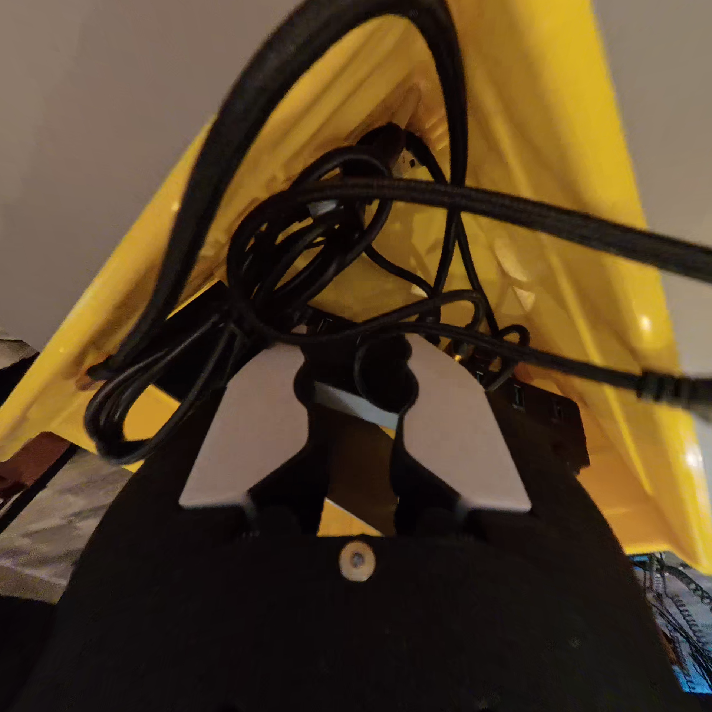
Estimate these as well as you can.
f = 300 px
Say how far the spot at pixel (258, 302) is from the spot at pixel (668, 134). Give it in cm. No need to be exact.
17 centimeters

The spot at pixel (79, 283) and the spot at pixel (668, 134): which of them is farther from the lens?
the spot at pixel (79, 283)

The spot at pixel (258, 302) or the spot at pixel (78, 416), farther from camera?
the spot at pixel (78, 416)

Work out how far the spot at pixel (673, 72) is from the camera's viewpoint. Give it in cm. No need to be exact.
10 centimeters

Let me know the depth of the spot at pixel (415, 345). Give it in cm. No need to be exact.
11 centimeters

